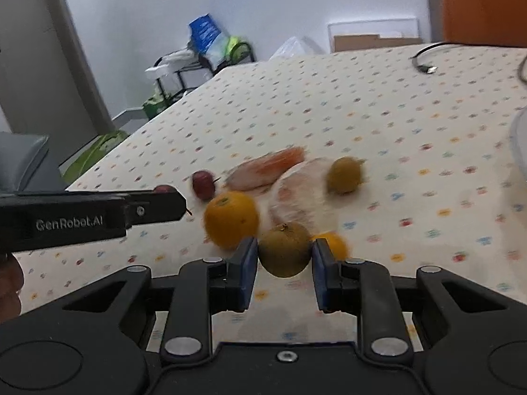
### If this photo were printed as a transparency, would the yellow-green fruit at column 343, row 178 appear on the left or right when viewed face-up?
right

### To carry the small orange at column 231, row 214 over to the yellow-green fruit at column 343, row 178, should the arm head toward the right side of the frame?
yes

